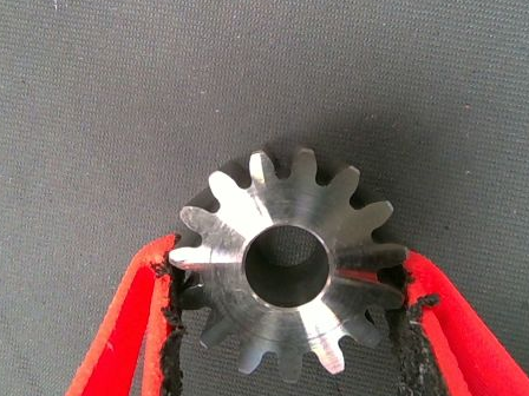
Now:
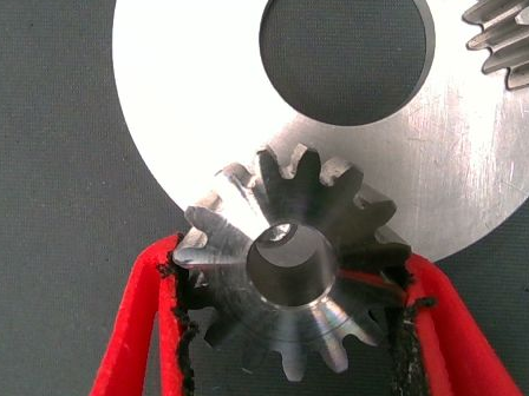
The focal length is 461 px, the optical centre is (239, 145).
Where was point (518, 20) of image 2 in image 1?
out of view
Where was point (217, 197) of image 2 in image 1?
moved
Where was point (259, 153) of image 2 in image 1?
moved
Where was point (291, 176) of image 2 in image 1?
moved
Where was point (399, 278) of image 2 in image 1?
on the gripper
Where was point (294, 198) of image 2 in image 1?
moved
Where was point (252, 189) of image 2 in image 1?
moved
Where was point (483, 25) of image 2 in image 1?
out of view
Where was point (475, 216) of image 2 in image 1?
out of view
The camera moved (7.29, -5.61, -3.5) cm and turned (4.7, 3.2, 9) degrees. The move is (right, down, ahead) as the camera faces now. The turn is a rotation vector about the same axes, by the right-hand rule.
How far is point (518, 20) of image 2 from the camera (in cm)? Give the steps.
Match in image 1: out of view, so can't triangulate
Depth ≈ 10.9 cm
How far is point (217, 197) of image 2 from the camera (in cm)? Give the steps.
Match in image 1: it moved, so can't triangulate
Depth ≈ 8.4 cm
